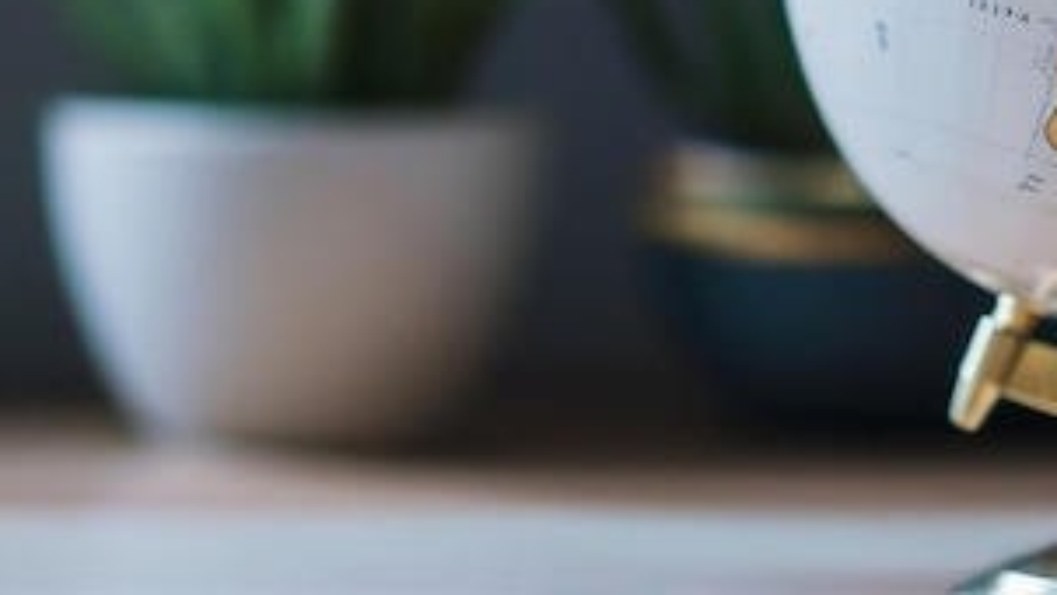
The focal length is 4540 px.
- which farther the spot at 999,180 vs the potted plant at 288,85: the potted plant at 288,85
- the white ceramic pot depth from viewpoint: 1089 millimeters
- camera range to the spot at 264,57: 1106 millimeters
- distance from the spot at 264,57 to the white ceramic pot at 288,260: 52 millimeters
